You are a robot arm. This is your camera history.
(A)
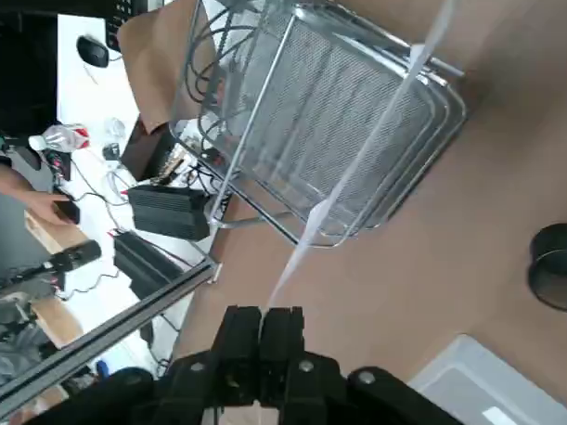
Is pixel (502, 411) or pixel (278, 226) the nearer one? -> Pixel (278, 226).
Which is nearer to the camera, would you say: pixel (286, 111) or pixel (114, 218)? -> Pixel (286, 111).
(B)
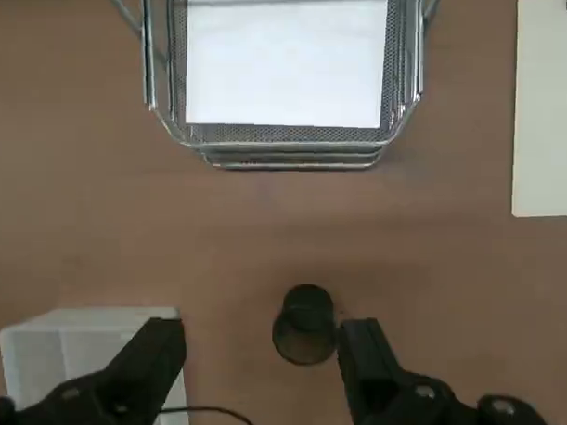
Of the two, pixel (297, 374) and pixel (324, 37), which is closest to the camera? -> Pixel (324, 37).
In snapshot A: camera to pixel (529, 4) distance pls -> 44.6 cm.
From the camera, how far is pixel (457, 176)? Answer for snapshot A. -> 55.8 cm.
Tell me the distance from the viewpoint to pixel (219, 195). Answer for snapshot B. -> 57.0 cm.
